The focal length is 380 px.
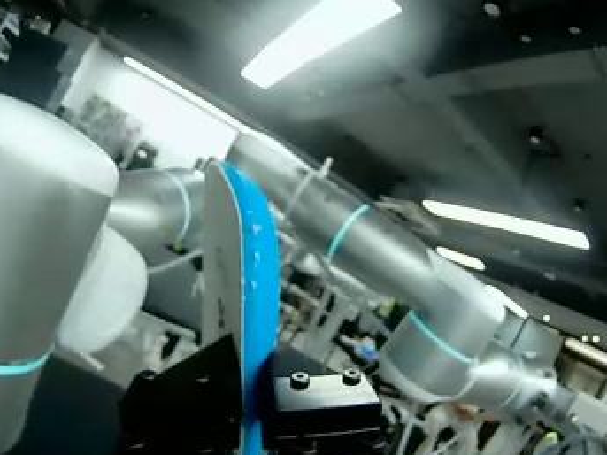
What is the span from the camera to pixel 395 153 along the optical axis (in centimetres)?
463.2

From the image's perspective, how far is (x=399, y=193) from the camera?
5.359 metres

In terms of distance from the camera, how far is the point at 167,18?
12.846ft

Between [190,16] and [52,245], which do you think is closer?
[52,245]

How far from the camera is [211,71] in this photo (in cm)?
461.8

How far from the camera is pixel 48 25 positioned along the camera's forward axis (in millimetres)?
3724

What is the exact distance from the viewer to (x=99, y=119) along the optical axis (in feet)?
14.259

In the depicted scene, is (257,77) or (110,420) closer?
(110,420)

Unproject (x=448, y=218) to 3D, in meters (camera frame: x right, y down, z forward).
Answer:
(2.125, -0.107, 5.184)

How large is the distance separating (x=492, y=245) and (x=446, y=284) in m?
5.379

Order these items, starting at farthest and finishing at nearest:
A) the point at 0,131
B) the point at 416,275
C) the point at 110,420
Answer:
1. the point at 110,420
2. the point at 416,275
3. the point at 0,131

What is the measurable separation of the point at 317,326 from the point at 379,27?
7.652 ft

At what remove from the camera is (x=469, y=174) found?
163.56 inches

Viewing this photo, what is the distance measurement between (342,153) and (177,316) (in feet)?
13.452

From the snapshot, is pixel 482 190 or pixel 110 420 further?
pixel 482 190

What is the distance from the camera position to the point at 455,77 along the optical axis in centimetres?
251.1

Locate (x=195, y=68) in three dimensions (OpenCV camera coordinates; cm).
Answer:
(-140.2, -213.6, 454.1)

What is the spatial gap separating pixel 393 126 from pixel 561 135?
1.917 metres

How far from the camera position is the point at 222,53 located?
427.8 cm

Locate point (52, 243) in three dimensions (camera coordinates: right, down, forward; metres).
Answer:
(-0.098, 0.008, 0.124)

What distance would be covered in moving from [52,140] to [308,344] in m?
2.268

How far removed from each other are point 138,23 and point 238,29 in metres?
1.769

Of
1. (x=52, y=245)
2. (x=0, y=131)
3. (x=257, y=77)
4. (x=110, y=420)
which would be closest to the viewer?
(x=0, y=131)
